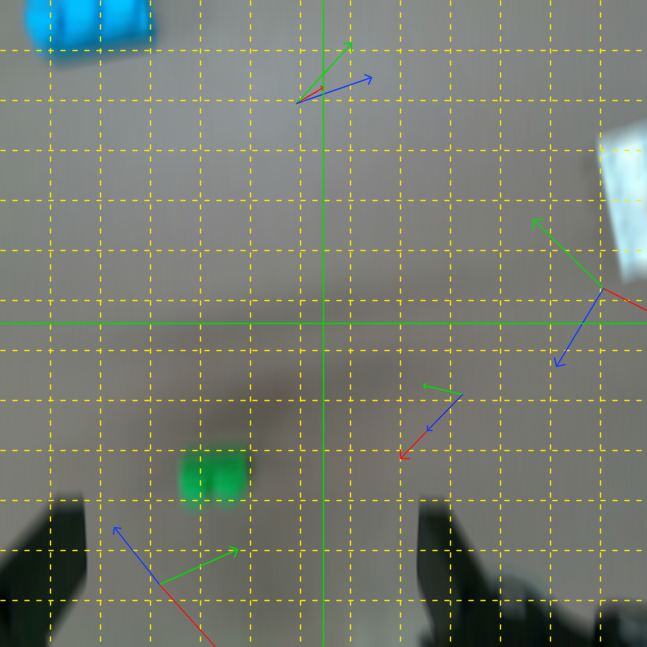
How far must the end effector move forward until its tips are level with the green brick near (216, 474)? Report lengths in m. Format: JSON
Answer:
{"answer_m": 0.361}
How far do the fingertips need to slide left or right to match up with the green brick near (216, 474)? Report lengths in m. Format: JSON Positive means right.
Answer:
{"right_m": -0.060}
